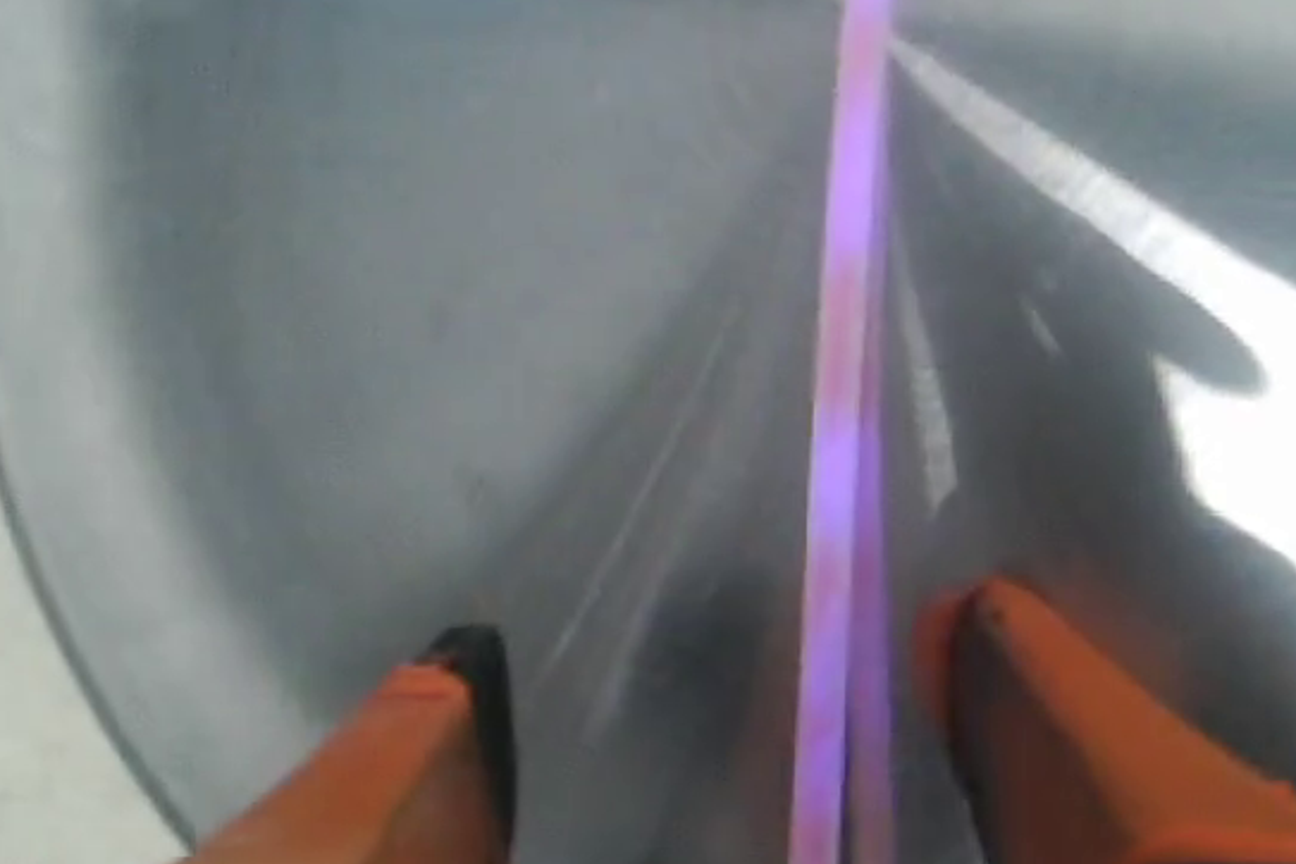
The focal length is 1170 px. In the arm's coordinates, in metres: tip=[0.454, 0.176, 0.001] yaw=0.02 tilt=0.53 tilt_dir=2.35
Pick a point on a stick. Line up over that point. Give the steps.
Stick: at (836, 387)
Going straight down, the gripper lands at: (783, 661)
Offset right in the picture ≈ 0.005 m
Offset up in the picture ≈ 0.033 m
Picture right, in the arm's axes = (cos(yaw), sin(yaw)) = (cos(0.02), sin(0.02)) = (1.000, 0.020)
Picture up, in the arm's axes = (-sin(yaw), cos(yaw)) = (-0.020, 1.000)
Move = offset right × picture right + offset up × picture up = 0.005 × (1.000, 0.020) + 0.033 × (-0.020, 1.000) = (0.004, 0.033) m
Goal = tip + move = (0.454, 0.176) + (0.004, 0.033) = (0.458, 0.209) m
Length of the move = √(0.004² + 0.033²) = 0.033 m
Lined up before moving (within 0.02 m)? 0.033 ≥ 0.02, so no
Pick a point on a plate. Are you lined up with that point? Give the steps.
Plate: at (325, 225)
Going straight down, the gripper lands at: (783, 661)
Offset right in the picture ≈ -0.070 m
Offset up in the picture ≈ 0.055 m
Picture right, in the arm's axes = (cos(yaw), sin(yaw)) = (cos(0.02), sin(0.02)) = (1.000, 0.020)
Picture up, in the arm's axes = (-sin(yaw), cos(yaw)) = (-0.020, 1.000)
Move = offset right × picture right + offset up × picture up = -0.070 × (1.000, 0.020) + 0.055 × (-0.020, 1.000) = (-0.071, 0.054) m
Goal = tip + move = (0.454, 0.176) + (-0.071, 0.054) = (0.383, 0.230) m
Length of the move = √((-0.071)² + 0.054²) = 0.089 m
Lined up (within 0.02 m)? 0.089 ≥ 0.02, so no
